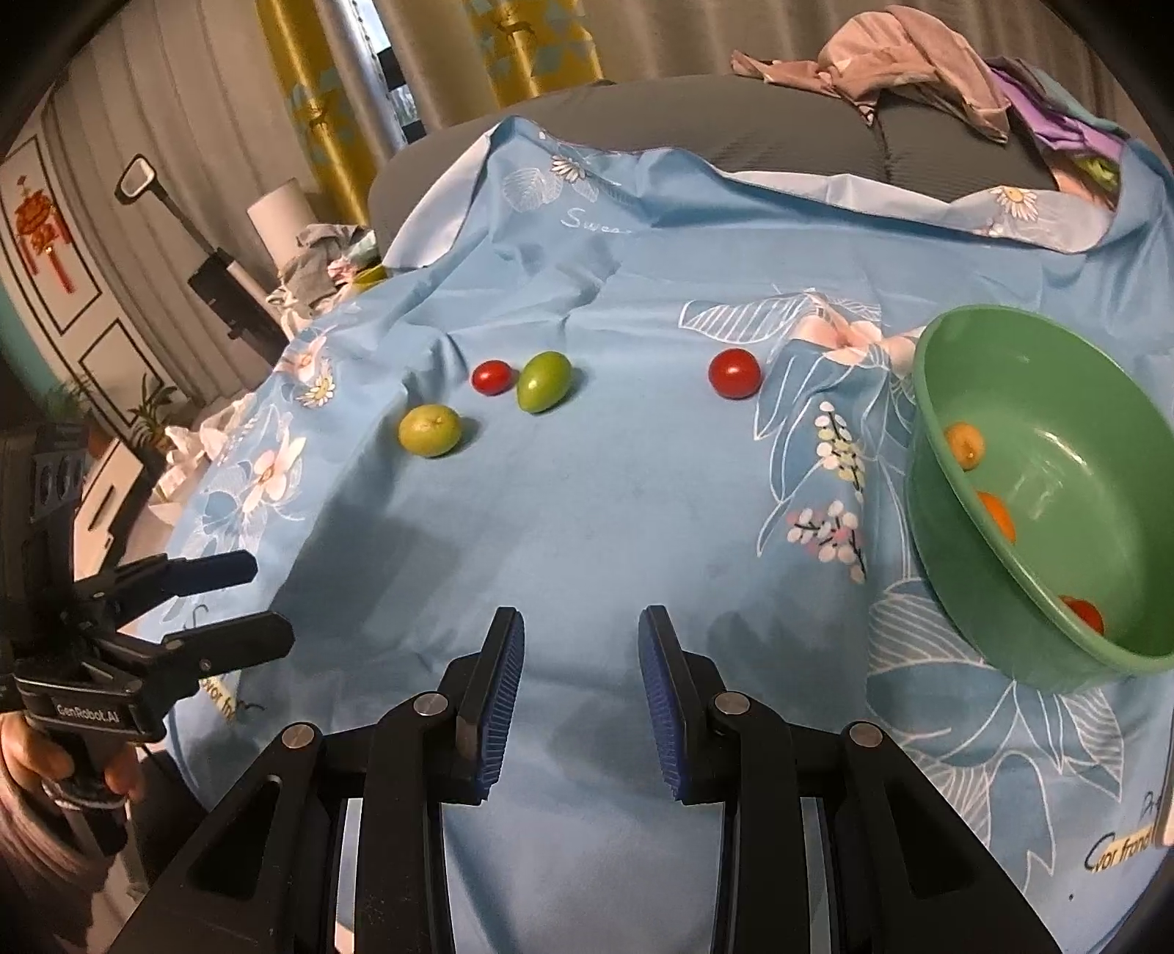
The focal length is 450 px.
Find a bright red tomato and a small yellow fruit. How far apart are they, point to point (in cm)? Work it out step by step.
Bright red tomato: at (735, 376), depth ≈ 25.0 cm
Small yellow fruit: at (430, 428), depth ≈ 27.7 cm
Gap across the image ≈ 19.1 cm
Depth gap = 27.7 - 25.0 = 2.7 cm
Total distance = √(gap across the image² + depth gap²) = √(19.1² + 2.7²) = 19.3 cm
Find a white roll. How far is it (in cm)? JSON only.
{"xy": [279, 213], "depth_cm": 77.2}
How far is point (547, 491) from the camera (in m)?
0.253
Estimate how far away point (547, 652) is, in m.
0.192
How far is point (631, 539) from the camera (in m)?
0.221
